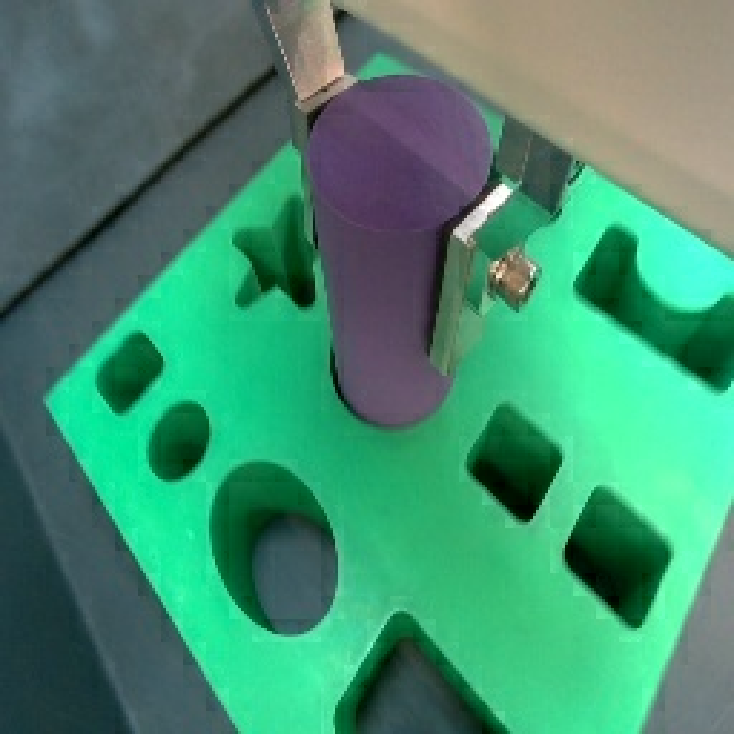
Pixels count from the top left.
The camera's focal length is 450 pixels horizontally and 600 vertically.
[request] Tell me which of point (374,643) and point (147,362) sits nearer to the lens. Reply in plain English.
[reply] Between point (374,643) and point (147,362), the one more in the foreground is point (374,643).
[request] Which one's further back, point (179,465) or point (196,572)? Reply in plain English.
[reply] In terms of distance to the camera, between point (179,465) and point (196,572) the larger belongs to point (179,465).
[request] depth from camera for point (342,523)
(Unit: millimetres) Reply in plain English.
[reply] In this image, the depth of point (342,523) is roughly 158 mm.
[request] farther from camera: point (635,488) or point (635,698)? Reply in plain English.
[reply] Of the two, point (635,488) and point (635,698), the farther is point (635,488).
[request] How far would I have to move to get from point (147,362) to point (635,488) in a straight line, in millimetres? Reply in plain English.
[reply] The segment joining point (147,362) and point (635,488) has a length of 208 mm.
